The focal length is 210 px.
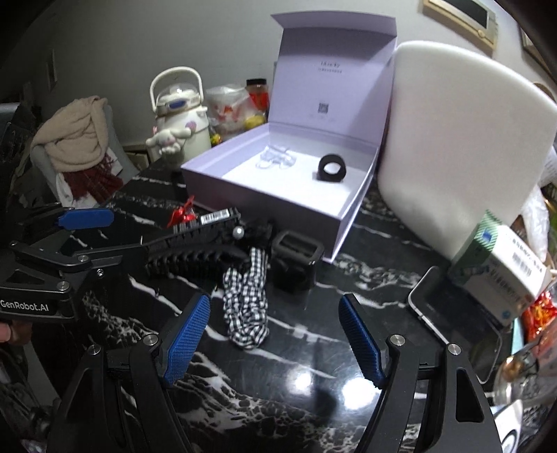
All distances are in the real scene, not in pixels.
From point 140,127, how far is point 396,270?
112.7 cm

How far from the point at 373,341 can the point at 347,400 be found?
9.9 cm

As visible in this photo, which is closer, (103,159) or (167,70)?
(167,70)

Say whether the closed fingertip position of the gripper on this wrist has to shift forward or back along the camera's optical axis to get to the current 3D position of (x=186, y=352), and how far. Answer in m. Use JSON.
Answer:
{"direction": "back", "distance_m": 0.051}

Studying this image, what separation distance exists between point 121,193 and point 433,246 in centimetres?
53.3

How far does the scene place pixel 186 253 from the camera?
0.648 feet

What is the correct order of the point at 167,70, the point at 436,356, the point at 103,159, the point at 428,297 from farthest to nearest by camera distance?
the point at 103,159 → the point at 167,70 → the point at 428,297 → the point at 436,356

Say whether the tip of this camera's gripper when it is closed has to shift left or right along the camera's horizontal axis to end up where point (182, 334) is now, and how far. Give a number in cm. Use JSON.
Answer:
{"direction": "left", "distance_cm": 4.0}

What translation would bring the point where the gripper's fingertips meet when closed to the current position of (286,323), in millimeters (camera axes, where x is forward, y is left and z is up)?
(46, -9, -38)

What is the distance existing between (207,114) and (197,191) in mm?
277

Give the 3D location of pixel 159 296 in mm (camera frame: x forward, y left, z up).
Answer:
(193, 118, -60)

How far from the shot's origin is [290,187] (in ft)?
1.033

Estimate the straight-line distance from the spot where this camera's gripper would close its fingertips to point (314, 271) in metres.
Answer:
0.061

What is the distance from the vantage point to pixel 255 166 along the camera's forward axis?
364mm

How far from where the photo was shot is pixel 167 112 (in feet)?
0.913

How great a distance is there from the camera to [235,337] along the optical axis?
149 mm

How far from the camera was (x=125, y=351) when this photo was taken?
6.3cm

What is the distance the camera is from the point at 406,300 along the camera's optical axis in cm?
18.1

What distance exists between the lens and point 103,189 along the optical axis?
0.689 m

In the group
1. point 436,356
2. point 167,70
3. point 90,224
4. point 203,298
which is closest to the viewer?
point 436,356

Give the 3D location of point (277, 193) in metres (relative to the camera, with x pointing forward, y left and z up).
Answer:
(0.305, -0.004, 0.064)

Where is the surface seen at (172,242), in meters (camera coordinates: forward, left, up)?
(0.220, 0.114, -0.005)

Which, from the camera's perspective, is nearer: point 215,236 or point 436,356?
point 436,356

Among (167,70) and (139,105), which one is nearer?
(167,70)

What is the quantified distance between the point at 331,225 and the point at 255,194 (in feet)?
0.274

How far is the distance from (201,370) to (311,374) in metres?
0.089

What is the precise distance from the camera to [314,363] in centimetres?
14.9
